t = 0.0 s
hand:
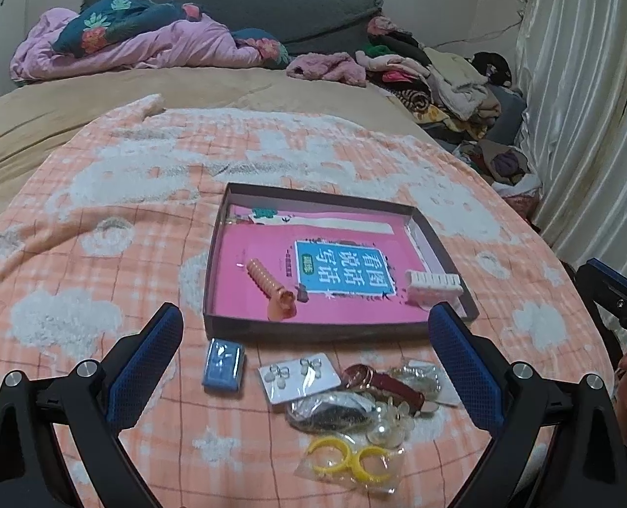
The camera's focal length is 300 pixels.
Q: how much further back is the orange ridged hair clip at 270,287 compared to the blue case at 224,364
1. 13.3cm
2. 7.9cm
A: 2
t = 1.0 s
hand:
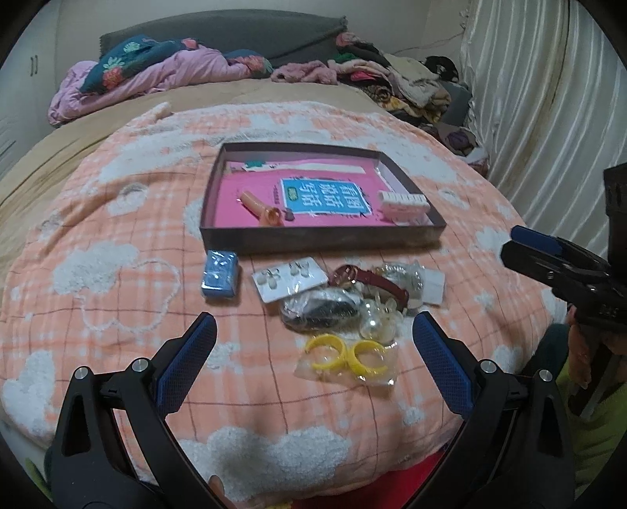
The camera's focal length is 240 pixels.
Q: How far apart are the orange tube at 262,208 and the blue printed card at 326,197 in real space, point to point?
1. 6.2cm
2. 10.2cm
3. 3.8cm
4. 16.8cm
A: 2
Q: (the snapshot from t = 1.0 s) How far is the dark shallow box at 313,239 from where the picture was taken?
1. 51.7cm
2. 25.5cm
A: 2
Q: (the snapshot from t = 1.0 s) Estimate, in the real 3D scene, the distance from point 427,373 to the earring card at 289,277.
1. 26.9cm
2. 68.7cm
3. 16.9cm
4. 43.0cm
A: 3
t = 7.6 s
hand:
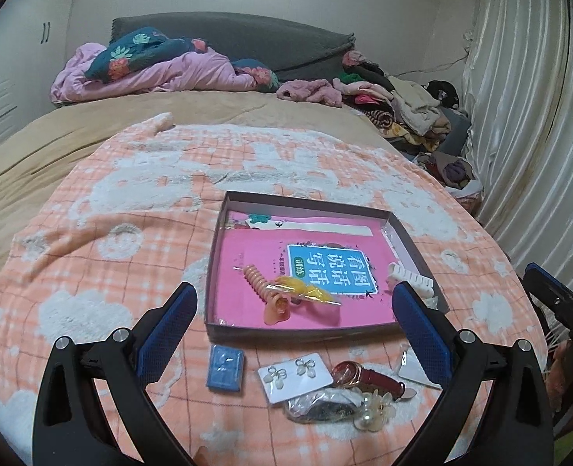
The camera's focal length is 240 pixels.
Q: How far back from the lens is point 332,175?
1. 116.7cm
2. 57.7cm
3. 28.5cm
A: 2
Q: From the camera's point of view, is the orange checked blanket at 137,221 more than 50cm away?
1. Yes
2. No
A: 2
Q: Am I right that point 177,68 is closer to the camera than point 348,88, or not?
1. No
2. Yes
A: 2
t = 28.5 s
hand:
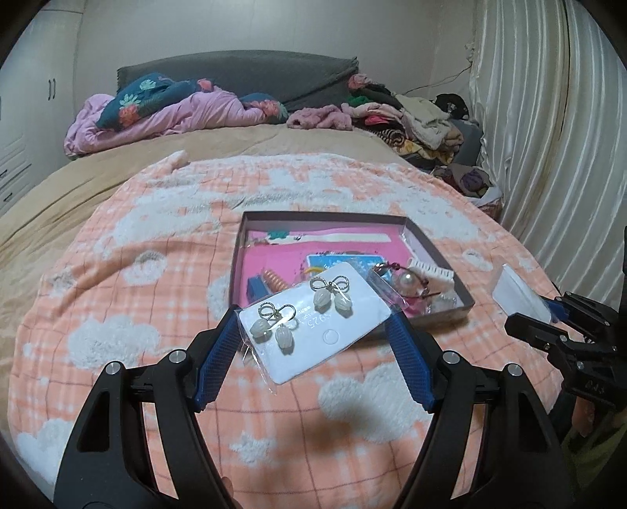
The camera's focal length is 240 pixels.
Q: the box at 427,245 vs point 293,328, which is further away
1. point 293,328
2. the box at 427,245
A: 2
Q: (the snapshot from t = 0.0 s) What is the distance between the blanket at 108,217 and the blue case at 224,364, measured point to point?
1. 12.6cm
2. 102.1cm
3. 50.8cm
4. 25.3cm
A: 4
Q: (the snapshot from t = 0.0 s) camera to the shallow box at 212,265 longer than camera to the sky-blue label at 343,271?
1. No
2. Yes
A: 1
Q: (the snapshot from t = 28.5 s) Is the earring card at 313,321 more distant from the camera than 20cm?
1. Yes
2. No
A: 2
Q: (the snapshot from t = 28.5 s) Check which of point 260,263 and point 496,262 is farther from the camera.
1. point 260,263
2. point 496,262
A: 2
